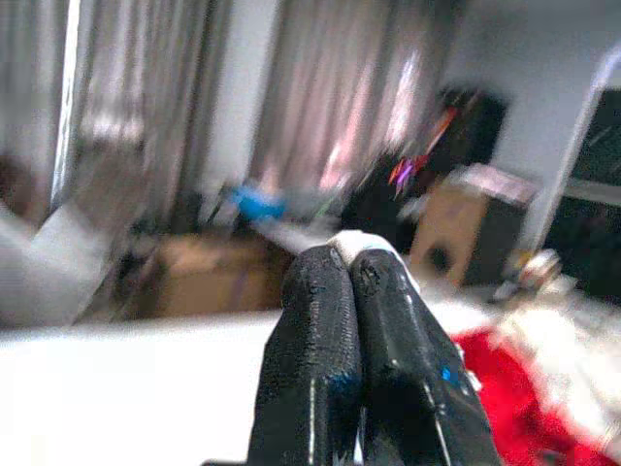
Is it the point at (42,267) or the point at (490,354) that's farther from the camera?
When the point at (42,267) and the point at (490,354) are compared by camera distance, the farther is the point at (42,267).
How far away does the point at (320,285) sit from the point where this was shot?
Relative to the camera, the point at (320,285) sits at a depth of 0.076 m.
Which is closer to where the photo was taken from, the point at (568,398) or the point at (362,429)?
Between the point at (568,398) and the point at (362,429), the one closer to the camera is the point at (362,429).
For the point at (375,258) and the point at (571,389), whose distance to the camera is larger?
When the point at (375,258) and the point at (571,389) are compared by camera distance, the farther is the point at (571,389).
